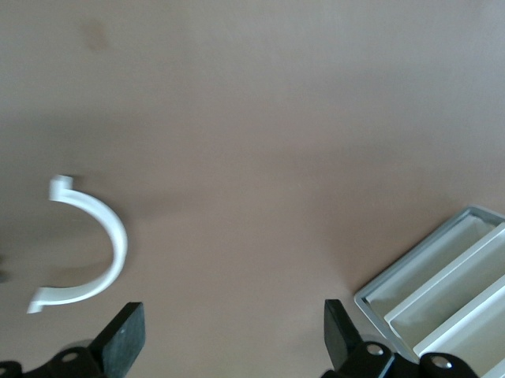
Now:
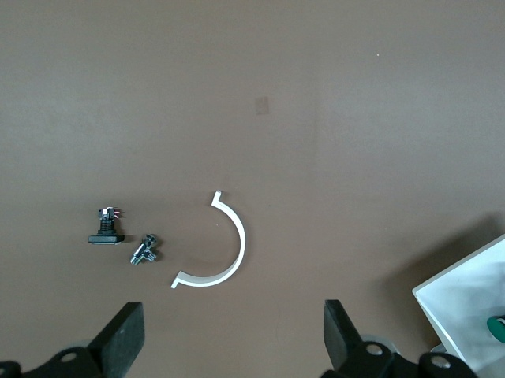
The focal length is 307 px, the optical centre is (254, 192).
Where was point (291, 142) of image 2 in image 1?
[156, 90]
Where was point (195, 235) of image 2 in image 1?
[49, 239]
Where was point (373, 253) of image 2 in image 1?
[287, 215]
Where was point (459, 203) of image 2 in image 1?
[378, 141]
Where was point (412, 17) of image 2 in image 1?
out of view
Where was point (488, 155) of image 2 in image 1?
[408, 78]
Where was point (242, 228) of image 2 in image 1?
[115, 218]
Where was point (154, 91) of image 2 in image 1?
out of view
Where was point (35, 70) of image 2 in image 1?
out of view
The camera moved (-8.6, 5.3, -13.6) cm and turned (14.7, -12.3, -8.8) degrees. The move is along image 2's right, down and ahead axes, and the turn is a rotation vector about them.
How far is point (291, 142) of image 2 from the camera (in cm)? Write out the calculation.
In image 1: (156, 90)
Lens distortion: small
Corrected for the turn = (156, 90) rotated by (-14.7, 12.3, 8.8) degrees = (237, 167)
Parallax in x = 237 − 291 = -54 px
Pixels from centre = 237 − 254 = -17 px
Depth = (focal length × move right − pixels from centre × move ahead) ÷ parallax = (307 × (-8.6) − (-17) × (-13.6)) ÷ (-54) = (-2640.2 − 231.2) ÷ (-54) = -2871.4 ÷ (-54) = 53.2 cm
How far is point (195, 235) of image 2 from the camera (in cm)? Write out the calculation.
In image 1: (49, 239)
Lens distortion: small
Corrected for the turn = (49, 239) rotated by (-14.7, 12.3, 8.8) degrees = (115, 288)
Parallax in x = 115 − 195 = -80 px
Pixels from centre = 115 − 254 = -139 px
Depth = (focal length × move right − pixels from centre × move ahead) ÷ parallax = (307 × (-8.6) − (-139) × (-13.6)) ÷ (-80) = (-2640.2 − 1890.4) ÷ (-80) = -4530.6 ÷ (-80) = 56.6 cm
